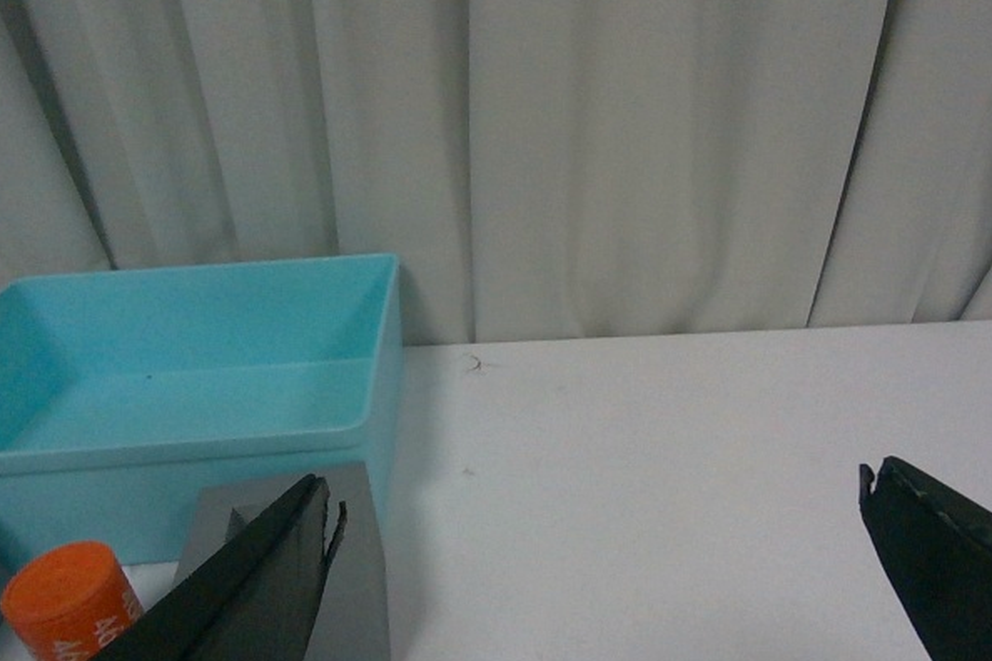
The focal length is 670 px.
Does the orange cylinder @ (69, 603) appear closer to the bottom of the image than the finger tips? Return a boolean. true
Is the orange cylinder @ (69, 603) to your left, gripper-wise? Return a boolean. true
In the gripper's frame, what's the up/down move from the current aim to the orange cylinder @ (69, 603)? down 0.182 m
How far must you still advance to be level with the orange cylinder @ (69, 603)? 0.116 m
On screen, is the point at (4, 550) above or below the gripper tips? below
